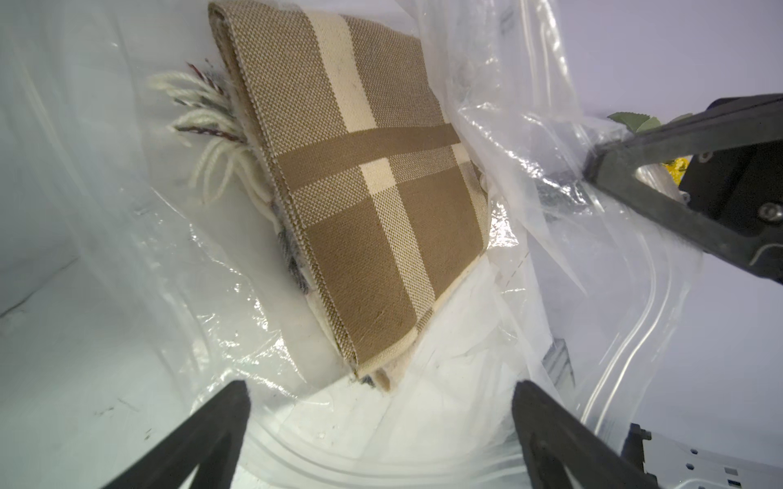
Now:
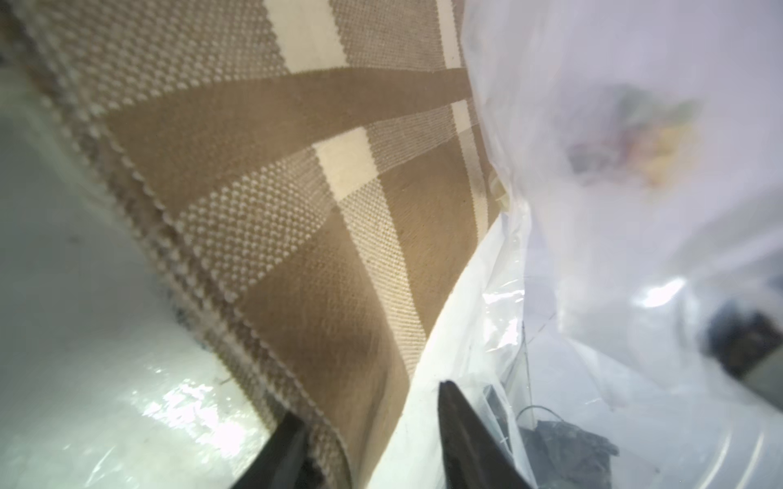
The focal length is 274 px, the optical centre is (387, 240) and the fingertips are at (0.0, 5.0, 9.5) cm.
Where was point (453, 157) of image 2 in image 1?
[455, 179]
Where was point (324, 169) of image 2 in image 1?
[365, 177]
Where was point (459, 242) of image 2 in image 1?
[464, 239]
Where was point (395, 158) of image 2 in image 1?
[408, 176]
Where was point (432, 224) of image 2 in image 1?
[438, 220]
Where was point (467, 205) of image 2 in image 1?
[469, 213]
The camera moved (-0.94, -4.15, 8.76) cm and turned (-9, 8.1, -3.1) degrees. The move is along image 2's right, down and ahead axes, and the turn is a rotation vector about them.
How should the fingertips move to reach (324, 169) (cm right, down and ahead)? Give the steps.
Same point in image 1: (365, 177)
Lens distortion: small, but non-square pixels can throw off triangulation
Depth ≈ 10.1 cm
Right of the camera = (x - centre x) * depth / focal length = (324 - 387) * 10.1 / 274 = -2.3 cm
Down from the camera = (y - centre y) * depth / focal length = (169 - 240) * 10.1 / 274 = -2.6 cm
From the fingertips = (right, down, depth) - fingertips = (-2.3, -2.6, 10.1) - (0.0, 5.0, 9.5) = (-2.3, -7.6, 0.6) cm
Is that point where the fingertips would close? no
